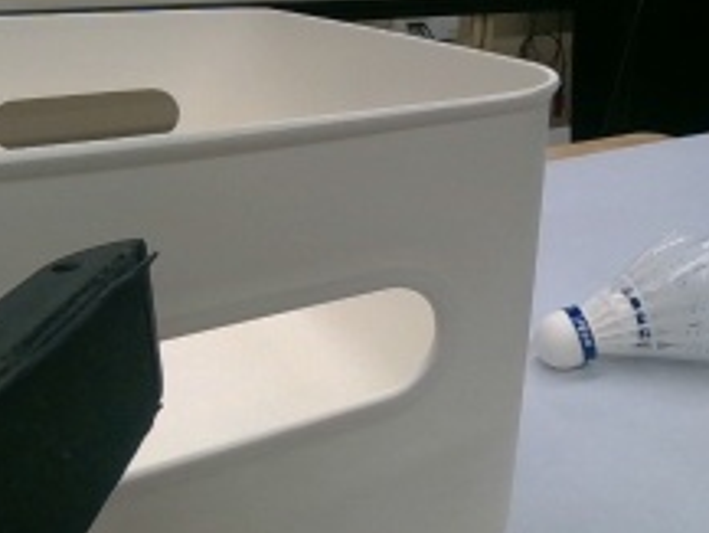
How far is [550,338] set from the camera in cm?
31.1

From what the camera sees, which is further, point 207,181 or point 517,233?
point 517,233

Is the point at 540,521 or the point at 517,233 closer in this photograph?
the point at 517,233

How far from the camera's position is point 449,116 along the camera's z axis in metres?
0.14

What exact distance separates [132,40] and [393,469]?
26.0cm

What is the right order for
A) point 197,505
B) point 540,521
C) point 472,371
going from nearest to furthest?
1. point 197,505
2. point 472,371
3. point 540,521

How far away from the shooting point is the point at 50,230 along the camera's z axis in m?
0.11

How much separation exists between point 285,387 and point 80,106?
0.17 metres

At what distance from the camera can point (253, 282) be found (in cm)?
13.2

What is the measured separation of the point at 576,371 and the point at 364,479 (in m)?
0.18

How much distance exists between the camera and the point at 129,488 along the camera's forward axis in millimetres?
137

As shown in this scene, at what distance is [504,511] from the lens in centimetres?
20.6

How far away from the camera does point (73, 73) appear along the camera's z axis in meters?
0.34

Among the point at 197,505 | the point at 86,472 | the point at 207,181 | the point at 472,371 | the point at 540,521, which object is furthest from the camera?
the point at 540,521

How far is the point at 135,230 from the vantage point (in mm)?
119

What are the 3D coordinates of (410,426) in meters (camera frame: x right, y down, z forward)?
(0.013, 0.037, 0.165)

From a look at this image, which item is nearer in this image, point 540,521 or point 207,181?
point 207,181

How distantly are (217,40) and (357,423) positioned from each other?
0.838 ft

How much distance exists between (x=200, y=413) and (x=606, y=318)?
0.568 feet

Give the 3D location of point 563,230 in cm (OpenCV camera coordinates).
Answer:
(14.1, -2.4, 46.8)

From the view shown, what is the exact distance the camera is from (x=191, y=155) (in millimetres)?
117

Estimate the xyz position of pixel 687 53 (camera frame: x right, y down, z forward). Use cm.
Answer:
(70.3, -44.8, 141.7)

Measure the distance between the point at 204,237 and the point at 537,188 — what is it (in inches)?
3.16
